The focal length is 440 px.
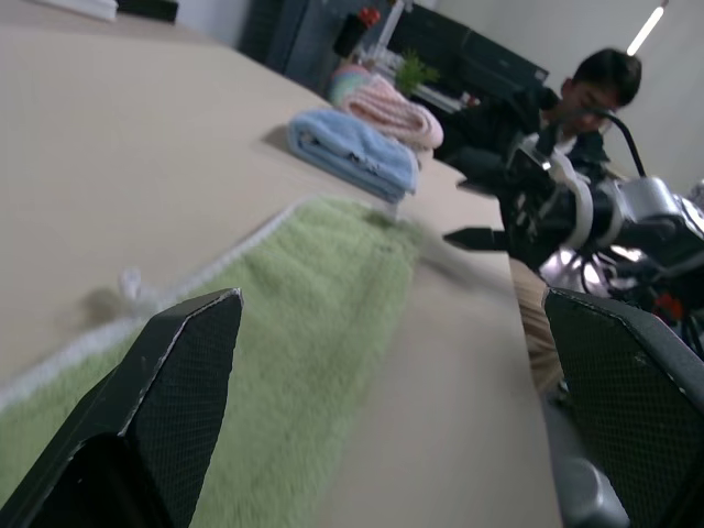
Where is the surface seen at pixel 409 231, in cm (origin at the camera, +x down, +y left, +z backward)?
(-3.5, -6.0, -44.5)

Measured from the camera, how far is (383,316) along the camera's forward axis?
0.28 m

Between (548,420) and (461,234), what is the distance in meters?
0.20

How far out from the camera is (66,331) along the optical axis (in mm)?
173

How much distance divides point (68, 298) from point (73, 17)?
563mm

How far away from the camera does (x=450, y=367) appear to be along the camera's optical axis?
0.28m

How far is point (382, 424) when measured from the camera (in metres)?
0.21

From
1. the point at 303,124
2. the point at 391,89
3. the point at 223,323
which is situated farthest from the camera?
the point at 391,89

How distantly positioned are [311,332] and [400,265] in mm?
143

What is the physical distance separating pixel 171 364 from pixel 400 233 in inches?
14.39

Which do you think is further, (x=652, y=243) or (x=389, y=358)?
(x=652, y=243)

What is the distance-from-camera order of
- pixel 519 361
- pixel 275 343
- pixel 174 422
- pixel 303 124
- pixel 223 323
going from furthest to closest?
pixel 303 124 > pixel 519 361 > pixel 275 343 > pixel 223 323 > pixel 174 422

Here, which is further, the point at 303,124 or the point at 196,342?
the point at 303,124

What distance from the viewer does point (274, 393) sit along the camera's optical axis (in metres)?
0.19

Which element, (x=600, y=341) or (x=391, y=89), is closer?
(x=600, y=341)

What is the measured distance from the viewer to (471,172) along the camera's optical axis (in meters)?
0.41

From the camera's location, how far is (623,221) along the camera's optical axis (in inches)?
13.88

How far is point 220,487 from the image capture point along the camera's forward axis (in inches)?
5.62

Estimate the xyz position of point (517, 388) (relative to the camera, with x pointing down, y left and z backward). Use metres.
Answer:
(0.085, -0.115, -0.297)

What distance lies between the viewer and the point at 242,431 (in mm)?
164

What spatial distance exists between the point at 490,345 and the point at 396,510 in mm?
182

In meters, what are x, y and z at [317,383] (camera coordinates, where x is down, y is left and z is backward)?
(0.056, 0.016, -0.205)

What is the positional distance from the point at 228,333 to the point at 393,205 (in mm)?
429
